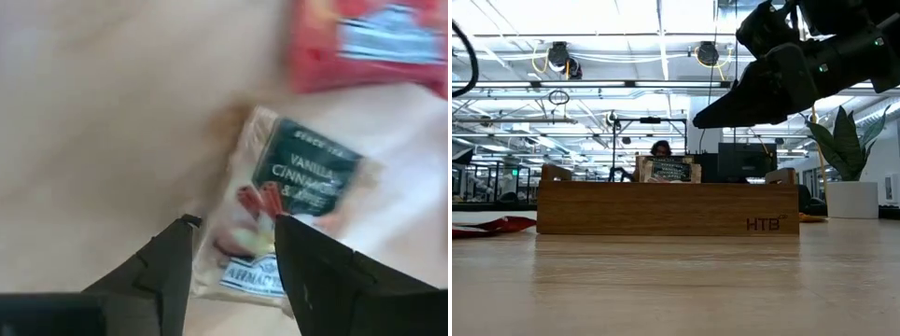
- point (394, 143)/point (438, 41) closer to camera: point (438, 41)
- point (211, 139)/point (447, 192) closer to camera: point (211, 139)
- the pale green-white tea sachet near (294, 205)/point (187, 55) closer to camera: point (187, 55)
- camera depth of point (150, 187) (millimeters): 99
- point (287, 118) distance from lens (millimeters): 108
